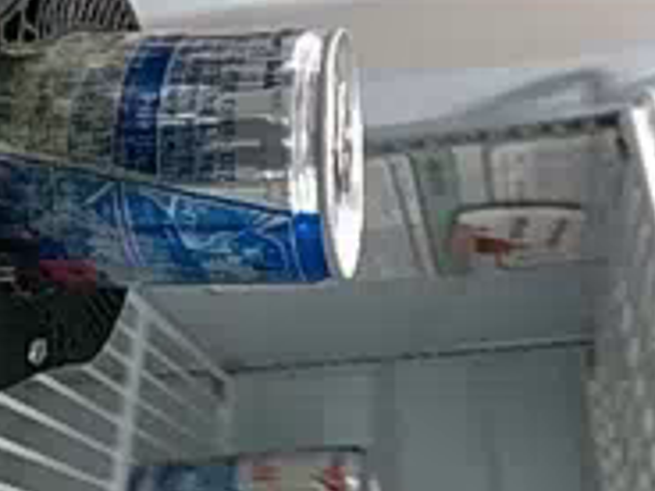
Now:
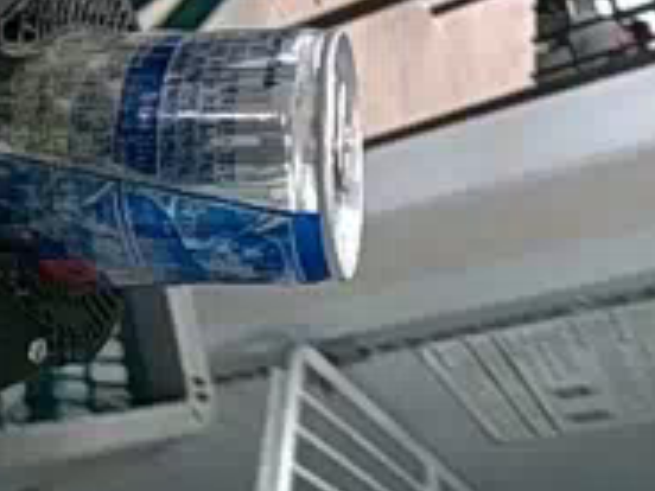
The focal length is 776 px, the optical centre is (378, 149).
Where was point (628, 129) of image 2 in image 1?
out of view
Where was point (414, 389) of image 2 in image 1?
hidden
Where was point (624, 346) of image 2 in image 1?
hidden
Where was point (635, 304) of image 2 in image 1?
hidden
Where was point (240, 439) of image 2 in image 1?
out of view
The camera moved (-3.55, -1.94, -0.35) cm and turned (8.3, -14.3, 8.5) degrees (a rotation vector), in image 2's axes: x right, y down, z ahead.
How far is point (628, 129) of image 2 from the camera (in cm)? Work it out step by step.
In image 1: out of view, so can't triangulate
Depth by eye ≈ 29.4 cm
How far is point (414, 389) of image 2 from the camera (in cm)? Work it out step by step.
In image 1: hidden, so can't triangulate
Depth by eye ≈ 40.2 cm
